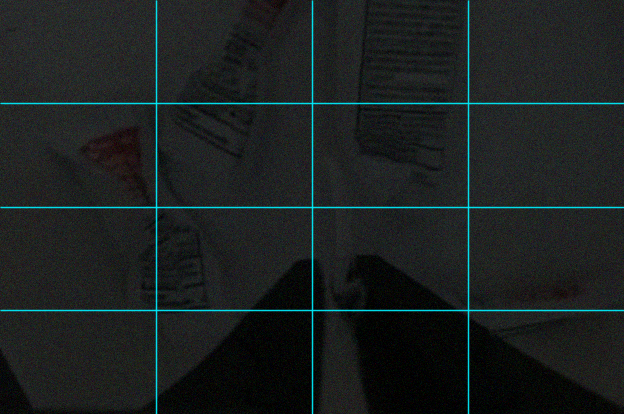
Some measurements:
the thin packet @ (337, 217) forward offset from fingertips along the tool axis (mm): 38
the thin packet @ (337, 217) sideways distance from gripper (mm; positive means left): -5
